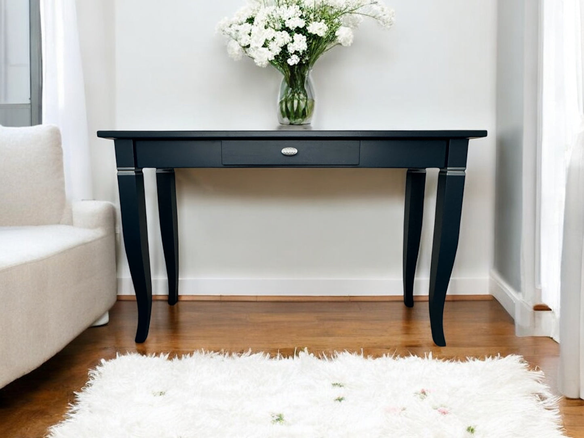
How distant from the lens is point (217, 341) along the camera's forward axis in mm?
1911

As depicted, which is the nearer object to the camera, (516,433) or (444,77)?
(516,433)

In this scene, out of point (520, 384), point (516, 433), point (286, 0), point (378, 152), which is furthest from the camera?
point (286, 0)

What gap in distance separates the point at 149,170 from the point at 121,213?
2.14 feet

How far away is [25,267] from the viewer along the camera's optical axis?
1.39 metres

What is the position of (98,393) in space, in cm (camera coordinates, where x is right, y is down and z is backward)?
(-50, 45, -142)

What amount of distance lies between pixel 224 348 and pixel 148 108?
3.93ft

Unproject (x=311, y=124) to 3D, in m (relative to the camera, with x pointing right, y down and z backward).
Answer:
(0.08, -0.39, -2.29)

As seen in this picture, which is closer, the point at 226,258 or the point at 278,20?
the point at 278,20

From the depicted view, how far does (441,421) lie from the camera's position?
1249 millimetres

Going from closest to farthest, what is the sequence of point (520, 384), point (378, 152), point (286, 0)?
point (520, 384) → point (378, 152) → point (286, 0)

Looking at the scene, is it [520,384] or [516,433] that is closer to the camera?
[516,433]

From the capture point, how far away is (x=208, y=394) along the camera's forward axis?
1425mm

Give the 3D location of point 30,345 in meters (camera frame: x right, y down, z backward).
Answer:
(-0.67, 0.33, -1.41)

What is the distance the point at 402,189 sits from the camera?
2.48 metres

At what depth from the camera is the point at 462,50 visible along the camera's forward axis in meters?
2.43

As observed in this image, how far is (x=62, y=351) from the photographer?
6.06ft

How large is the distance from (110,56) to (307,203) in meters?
1.09

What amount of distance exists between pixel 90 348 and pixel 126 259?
0.72 m

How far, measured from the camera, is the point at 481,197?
249cm

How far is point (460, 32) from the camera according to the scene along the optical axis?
2.42 m

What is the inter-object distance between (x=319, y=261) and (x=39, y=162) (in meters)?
1.24

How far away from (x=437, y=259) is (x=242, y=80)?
1.18 meters
